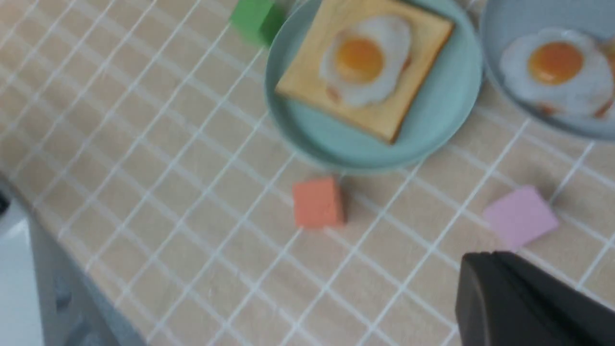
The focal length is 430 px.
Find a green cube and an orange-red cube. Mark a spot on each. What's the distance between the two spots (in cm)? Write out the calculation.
Green cube: at (257, 17), depth ≈ 40.8 cm
Orange-red cube: at (317, 193), depth ≈ 35.5 cm
Offset across the image ≈ 17.2 cm
Depth offset = 40.8 - 35.5 = 5.3 cm
Distance = sqrt(offset across the image^2 + depth offset^2) = sqrt(17.2^2 + 5.3^2) = 18.0 cm
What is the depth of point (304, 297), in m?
0.371
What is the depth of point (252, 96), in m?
0.427
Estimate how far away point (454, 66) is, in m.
0.377
